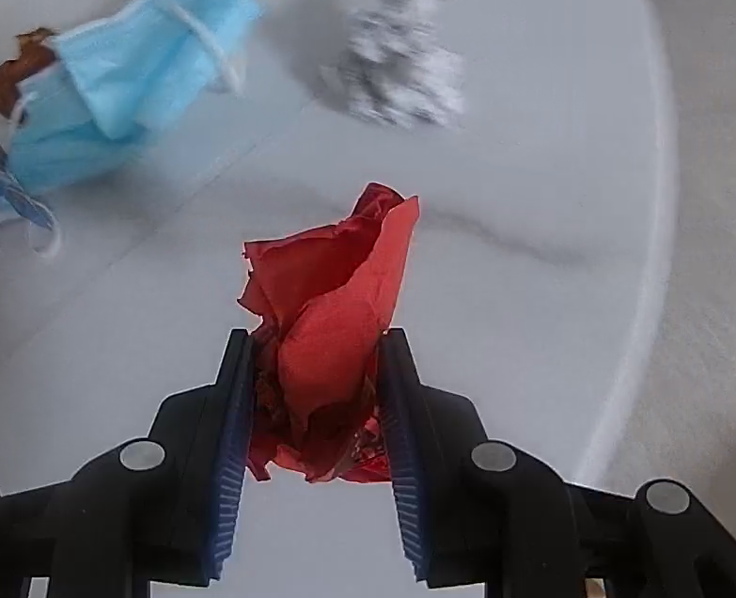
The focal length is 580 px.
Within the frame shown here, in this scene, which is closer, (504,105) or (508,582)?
(508,582)

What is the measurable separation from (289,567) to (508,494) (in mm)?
169

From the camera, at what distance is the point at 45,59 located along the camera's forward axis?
29.5cm

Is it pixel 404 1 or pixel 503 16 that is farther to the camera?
pixel 503 16

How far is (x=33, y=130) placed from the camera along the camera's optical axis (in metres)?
0.249

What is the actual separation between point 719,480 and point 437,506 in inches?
41.51

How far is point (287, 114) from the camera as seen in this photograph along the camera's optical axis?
28.1 centimetres

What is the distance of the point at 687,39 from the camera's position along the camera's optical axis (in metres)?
1.156

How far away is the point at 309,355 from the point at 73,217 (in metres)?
0.220

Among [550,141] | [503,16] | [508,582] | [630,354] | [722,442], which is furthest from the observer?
[722,442]

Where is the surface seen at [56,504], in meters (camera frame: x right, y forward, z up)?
(-0.042, 0.069, -0.031)

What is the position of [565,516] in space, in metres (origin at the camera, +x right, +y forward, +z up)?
(0.025, 0.068, -0.029)

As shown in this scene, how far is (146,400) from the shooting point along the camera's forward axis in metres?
0.239

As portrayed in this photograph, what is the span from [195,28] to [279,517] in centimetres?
21.7

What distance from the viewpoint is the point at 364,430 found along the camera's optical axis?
11.8 cm

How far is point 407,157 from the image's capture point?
0.871ft

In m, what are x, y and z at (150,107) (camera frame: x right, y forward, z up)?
(-0.097, 0.236, 0.084)

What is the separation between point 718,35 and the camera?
115.4 cm

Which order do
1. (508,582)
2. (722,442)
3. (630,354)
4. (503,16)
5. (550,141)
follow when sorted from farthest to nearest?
(722,442)
(503,16)
(550,141)
(630,354)
(508,582)

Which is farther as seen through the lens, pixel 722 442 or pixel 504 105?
pixel 722 442

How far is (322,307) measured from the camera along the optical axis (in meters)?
0.112

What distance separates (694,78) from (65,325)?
1.355 metres

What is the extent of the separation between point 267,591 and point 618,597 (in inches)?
6.99
